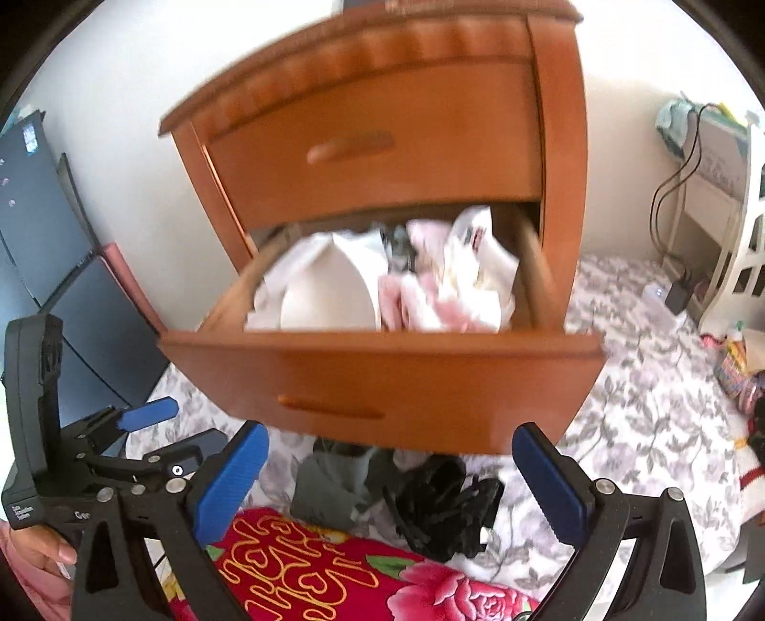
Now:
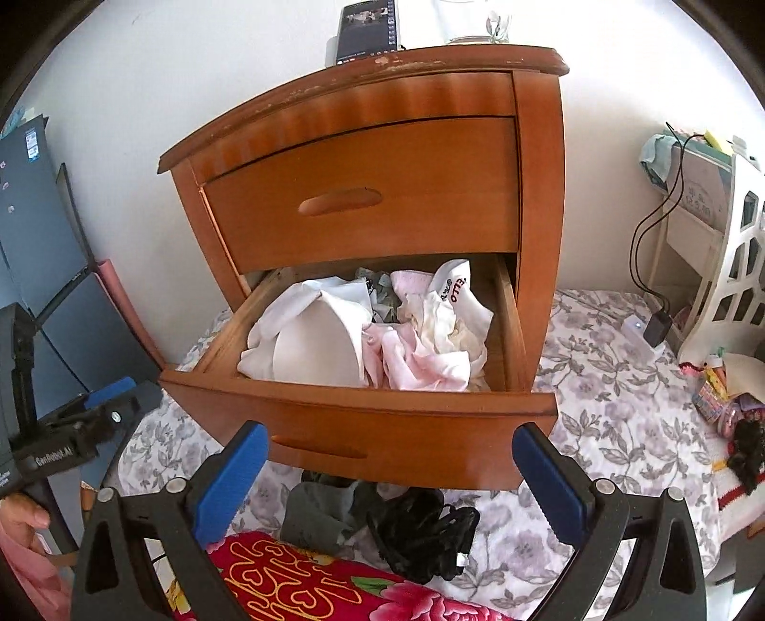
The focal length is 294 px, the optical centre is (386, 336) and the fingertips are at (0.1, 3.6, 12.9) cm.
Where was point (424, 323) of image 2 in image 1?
[446, 270]
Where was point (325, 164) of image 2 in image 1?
[334, 110]
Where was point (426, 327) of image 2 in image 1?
[448, 274]
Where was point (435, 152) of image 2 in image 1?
[451, 94]
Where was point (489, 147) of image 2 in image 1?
[507, 91]
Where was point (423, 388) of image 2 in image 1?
[450, 332]
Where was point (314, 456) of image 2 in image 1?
[327, 418]
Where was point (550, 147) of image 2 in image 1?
[570, 91]
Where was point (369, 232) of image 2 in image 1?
[383, 180]
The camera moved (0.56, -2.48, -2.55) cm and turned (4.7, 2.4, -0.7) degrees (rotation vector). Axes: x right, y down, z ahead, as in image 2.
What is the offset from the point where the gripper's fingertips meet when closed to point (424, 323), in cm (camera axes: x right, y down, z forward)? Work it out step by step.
Match in image 1: (446, 270)
Lens distortion: too large to triangulate
Estimated depth ≈ 29.1 cm
Right of the camera = (x - centre x) * depth / focal length = (424 - 386) * 29.1 / 294 = 3.8 cm
Down from the camera = (y - centre y) * depth / focal length = (323 - 336) * 29.1 / 294 = -1.3 cm
Offset = (right, down, depth) - fingertips = (3.8, -1.3, 29.1) - (0.1, 3.6, 12.9) = (3.7, -4.9, 16.2) cm
Between the fingers? no
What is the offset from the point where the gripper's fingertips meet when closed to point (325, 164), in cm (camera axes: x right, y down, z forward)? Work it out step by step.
Match in image 1: (334, 110)
Lens distortion: too large to triangulate
Estimated depth ≈ 26.5 cm
Right of the camera ≈ -6.4 cm
Down from the camera ≈ -18.1 cm
Offset = (right, down, depth) - fingertips = (-6.4, -18.1, 26.5) - (0.1, 3.6, 12.9) = (-6.5, -21.7, 13.6) cm
Between the fingers? no
